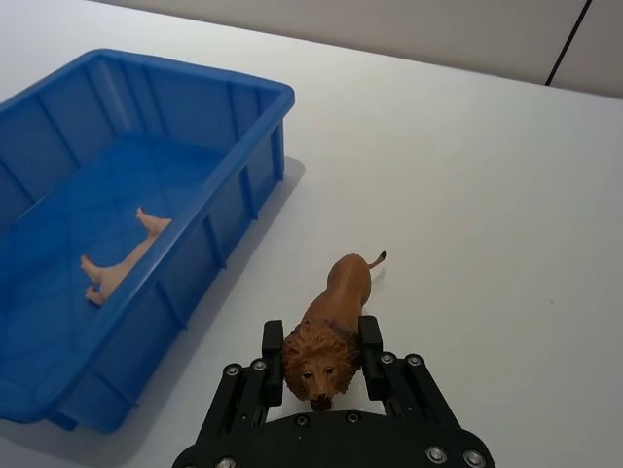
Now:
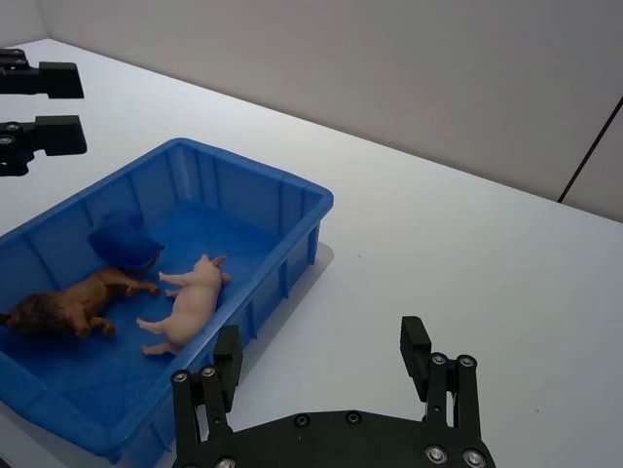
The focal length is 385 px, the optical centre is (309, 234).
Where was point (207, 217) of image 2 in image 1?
[153, 147]
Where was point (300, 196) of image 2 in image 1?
[254, 98]
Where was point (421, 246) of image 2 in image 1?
[403, 147]
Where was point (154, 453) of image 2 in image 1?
[115, 412]
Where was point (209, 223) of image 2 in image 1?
[156, 153]
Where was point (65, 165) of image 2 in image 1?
out of view
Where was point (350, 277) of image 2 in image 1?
[327, 189]
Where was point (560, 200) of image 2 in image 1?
[547, 82]
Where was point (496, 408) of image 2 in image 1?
[508, 303]
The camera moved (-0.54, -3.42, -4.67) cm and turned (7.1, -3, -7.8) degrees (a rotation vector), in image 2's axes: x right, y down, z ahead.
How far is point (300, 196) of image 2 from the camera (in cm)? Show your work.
Same point in image 1: (254, 98)
Lens distortion: small
With the camera's turn undone = (254, 98) rotated by (-7.1, 3, 7.8) degrees = (291, 146)
Parallax in y = 146 - 196 = -50 px
Pixels from centre = 146 - 234 = -88 px
Depth = (focal length * move down - pixels from centre * move ahead) / parallax = (385 * (-3.42) - (-88) * (-4.67)) / (-50) = (-1316.7 - 410.96) / (-50) = -1727.66 / (-50) = 34.6 cm
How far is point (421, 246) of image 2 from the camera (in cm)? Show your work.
Same point in image 1: (403, 147)
Lens distortion: small
With the camera's turn undone = (403, 147) rotated by (-7.1, 3, 7.8) degrees = (430, 210)
Parallax in y = 210 - 246 = -36 px
Pixels from centre = 210 - 234 = -24 px
Depth = (focal length * move down - pixels from centre * move ahead) / parallax = (385 * (-3.42) - (-24) * (-4.67)) / (-36) = (-1316.7 - 112.08) / (-36) = -1428.78 / (-36) = 39.7 cm
